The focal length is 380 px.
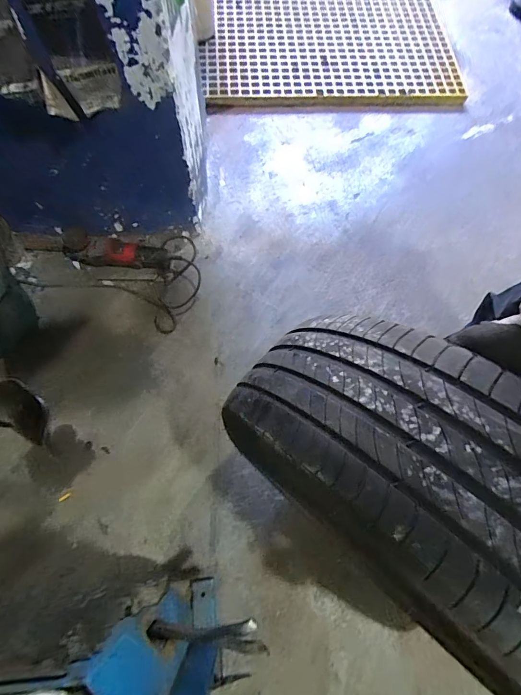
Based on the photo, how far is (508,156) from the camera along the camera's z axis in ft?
4.51

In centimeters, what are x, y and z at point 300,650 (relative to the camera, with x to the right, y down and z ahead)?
(8.3, 63.5, 80.6)

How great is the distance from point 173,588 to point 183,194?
0.94m

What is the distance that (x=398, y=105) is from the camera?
4.678ft

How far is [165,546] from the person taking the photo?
867 millimetres

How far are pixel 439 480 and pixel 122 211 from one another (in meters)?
1.02

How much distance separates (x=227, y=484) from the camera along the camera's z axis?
92.5 centimetres

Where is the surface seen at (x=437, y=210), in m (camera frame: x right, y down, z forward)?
(0.571, -0.442, 1.239)

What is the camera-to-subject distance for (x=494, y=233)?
1.21m

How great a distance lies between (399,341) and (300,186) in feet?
3.31

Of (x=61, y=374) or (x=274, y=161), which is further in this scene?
(x=274, y=161)

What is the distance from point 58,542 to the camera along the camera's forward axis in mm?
876

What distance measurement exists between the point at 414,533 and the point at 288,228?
3.394 ft

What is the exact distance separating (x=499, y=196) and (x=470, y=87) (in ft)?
1.74

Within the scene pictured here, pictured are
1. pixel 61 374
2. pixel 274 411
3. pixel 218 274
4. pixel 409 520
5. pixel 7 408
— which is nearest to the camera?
pixel 409 520

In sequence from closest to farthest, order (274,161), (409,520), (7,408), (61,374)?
(409,520)
(7,408)
(61,374)
(274,161)

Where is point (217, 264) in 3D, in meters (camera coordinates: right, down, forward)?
(-0.128, -0.246, 1.134)

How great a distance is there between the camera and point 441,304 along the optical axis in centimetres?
113.0

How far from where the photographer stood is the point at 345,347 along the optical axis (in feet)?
1.46

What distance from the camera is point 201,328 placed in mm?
1065

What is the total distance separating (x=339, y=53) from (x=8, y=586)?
6.570 ft

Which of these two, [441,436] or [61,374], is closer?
[441,436]

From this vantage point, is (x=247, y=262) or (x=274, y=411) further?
(x=247, y=262)
